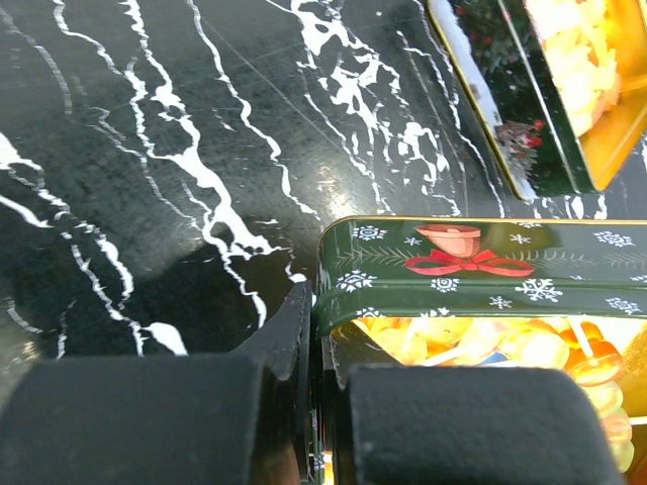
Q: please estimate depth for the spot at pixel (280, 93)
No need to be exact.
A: 20 centimetres
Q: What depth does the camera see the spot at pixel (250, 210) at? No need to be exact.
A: 19 centimetres
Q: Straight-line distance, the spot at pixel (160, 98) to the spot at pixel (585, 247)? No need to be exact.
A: 17 centimetres
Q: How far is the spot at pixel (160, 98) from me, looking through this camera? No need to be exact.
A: 17 centimetres
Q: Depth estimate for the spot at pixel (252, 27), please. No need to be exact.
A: 19 centimetres
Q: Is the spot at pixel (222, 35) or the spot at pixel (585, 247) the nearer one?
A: the spot at pixel (585, 247)
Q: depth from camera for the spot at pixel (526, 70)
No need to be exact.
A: 23 centimetres
